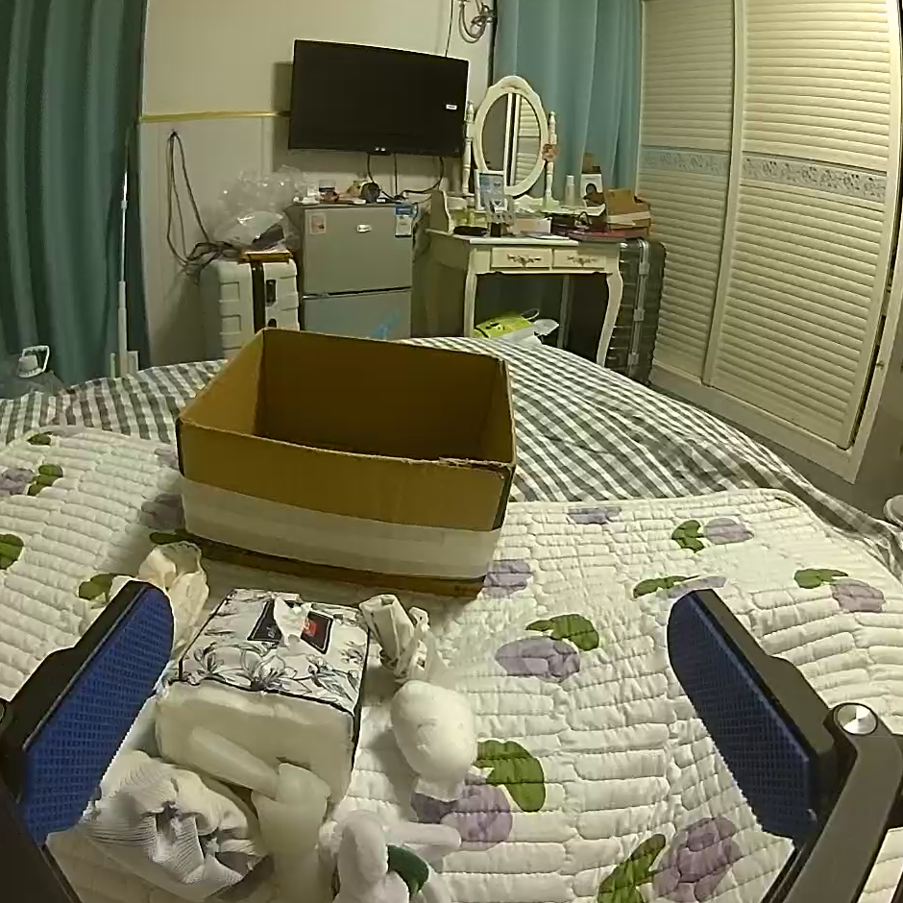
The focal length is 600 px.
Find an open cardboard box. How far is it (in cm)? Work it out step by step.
Location: (349, 459)
Endpoints: (177, 425), (512, 478)
Size in the image = √((512 − 177)² + (478 − 425)²) = 339 px
True size ≈ 21.1 cm
Depth = focal length × true size / size in the image = 600 × 21.1 / 339 = 37.3 cm
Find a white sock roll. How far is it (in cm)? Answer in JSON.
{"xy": [432, 728], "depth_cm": 23.5}
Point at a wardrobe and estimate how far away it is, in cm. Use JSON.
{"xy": [791, 195], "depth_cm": 189.3}
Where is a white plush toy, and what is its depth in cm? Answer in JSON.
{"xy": [373, 877], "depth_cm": 15.6}
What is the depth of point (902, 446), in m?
2.058
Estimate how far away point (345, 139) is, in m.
2.065
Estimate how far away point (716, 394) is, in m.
2.413
